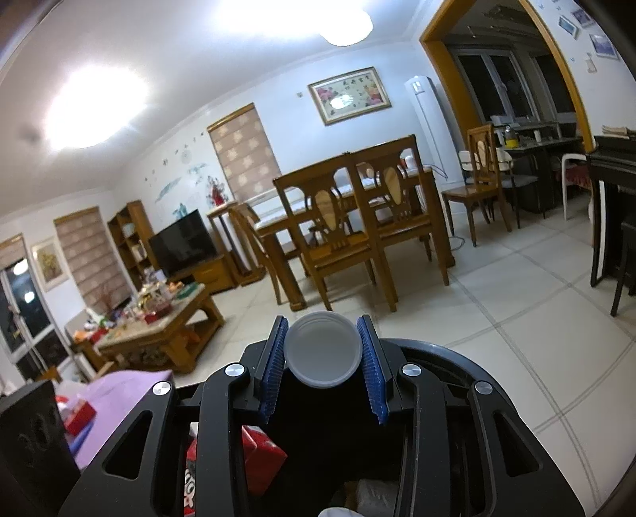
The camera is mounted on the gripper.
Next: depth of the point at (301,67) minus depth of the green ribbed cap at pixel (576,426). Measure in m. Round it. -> not visible
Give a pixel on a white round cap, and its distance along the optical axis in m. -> (323,349), 0.1 meters
